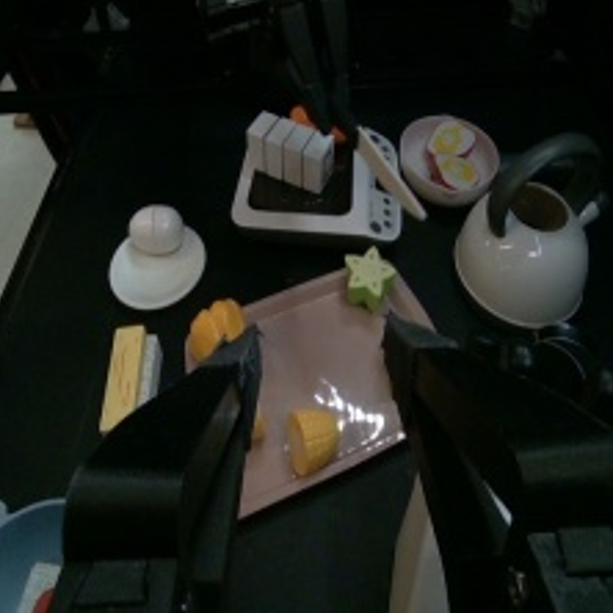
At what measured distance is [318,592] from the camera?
278mm

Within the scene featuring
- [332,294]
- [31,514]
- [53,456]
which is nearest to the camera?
[31,514]

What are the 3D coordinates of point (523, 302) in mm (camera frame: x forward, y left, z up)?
(363, -181, 3)

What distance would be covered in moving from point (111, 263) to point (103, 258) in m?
0.01

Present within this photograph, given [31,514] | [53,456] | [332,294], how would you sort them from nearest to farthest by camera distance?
[31,514] < [53,456] < [332,294]

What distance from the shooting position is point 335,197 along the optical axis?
0.43 metres

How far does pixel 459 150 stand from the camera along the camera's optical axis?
461 millimetres

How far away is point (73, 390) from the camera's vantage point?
35.0 cm

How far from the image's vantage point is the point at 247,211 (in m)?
0.42

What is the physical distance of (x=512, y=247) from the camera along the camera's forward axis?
0.36m

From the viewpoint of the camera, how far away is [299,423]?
1.009 ft

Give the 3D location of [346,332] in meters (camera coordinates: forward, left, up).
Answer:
(0.378, -0.035, -0.017)

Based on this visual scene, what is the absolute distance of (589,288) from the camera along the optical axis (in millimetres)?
400

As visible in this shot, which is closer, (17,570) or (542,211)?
(17,570)

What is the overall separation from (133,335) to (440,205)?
313 millimetres

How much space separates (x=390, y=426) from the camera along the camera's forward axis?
330 mm

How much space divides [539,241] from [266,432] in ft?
0.81

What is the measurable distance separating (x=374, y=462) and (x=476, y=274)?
0.514 feet

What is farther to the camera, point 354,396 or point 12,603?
point 354,396

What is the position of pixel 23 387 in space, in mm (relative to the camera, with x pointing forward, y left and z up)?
(350, 231, -50)

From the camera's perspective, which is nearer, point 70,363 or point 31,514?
point 31,514

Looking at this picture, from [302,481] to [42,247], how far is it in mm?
328

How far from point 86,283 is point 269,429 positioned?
0.708 feet
